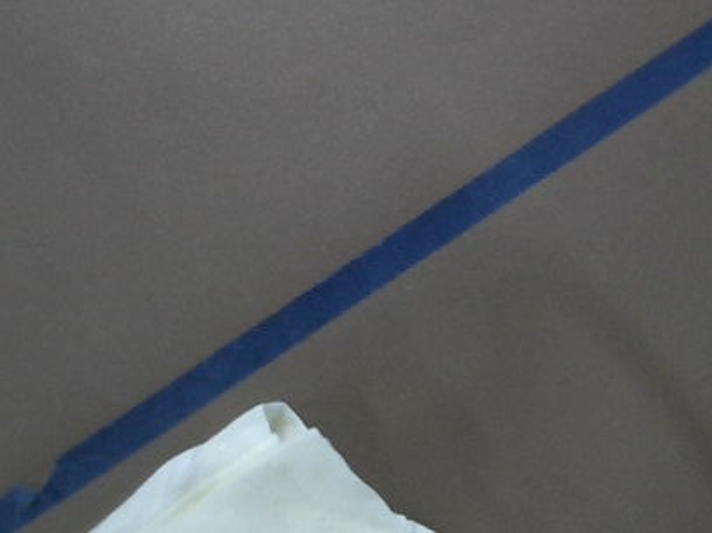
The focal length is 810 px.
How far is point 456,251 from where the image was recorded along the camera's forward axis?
0.682 ft

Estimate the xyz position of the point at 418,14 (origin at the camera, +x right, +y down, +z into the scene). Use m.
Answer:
(0.016, -0.066, 0.211)

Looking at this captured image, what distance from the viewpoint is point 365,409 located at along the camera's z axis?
0.681 ft

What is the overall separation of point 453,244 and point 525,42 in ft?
0.18

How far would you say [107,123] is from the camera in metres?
0.21

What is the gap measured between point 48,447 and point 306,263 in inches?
3.26

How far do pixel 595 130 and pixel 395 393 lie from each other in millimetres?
84

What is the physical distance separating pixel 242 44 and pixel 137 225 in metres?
0.06

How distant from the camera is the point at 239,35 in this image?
8.40 inches

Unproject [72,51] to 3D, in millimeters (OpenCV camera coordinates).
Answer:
(-77, -59, 216)

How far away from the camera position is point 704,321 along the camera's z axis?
0.20 meters

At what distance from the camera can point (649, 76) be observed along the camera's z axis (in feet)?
0.68

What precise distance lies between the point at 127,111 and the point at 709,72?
0.496 ft

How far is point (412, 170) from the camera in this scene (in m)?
0.21

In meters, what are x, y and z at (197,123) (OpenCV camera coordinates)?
(-0.042, -0.038, 0.213)

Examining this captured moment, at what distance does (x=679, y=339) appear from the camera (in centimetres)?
20.4

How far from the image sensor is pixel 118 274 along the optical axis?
213mm

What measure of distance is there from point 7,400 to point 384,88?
12.9 centimetres
